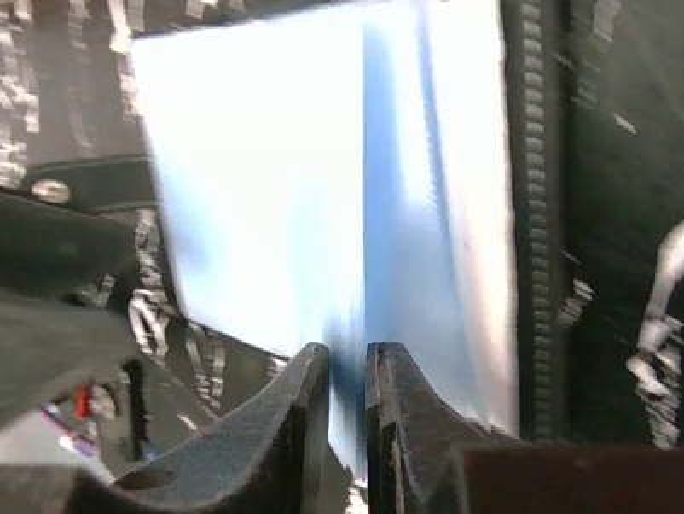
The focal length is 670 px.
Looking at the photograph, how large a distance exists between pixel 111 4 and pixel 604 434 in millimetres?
213

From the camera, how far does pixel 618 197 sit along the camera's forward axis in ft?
0.408

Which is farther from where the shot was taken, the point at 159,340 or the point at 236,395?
the point at 159,340

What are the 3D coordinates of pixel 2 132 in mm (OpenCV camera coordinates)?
(-178, -65, 365)

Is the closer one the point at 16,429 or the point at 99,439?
the point at 99,439

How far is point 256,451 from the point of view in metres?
0.086

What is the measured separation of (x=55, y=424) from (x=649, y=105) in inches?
17.44

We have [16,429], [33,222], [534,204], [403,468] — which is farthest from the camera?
[16,429]

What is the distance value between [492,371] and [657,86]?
0.061 meters

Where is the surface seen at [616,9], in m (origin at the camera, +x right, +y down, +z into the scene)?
(0.048, -0.043, 0.115)

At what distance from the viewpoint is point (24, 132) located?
342 mm

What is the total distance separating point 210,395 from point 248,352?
4.6cm

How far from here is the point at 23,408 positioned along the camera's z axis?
181mm

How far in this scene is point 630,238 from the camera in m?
0.125

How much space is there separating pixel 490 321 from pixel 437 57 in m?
0.050

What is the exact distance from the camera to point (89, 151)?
0.958ft

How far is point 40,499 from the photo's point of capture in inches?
1.31

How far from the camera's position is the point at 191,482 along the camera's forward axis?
0.244ft

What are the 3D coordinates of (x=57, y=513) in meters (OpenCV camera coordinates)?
(-0.014, 0.013, 0.034)

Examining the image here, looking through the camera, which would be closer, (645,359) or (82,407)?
(645,359)

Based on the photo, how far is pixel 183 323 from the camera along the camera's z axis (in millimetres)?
275

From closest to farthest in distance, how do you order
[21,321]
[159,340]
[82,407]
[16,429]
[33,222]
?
[21,321], [33,222], [159,340], [82,407], [16,429]

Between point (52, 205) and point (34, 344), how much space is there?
0.072m
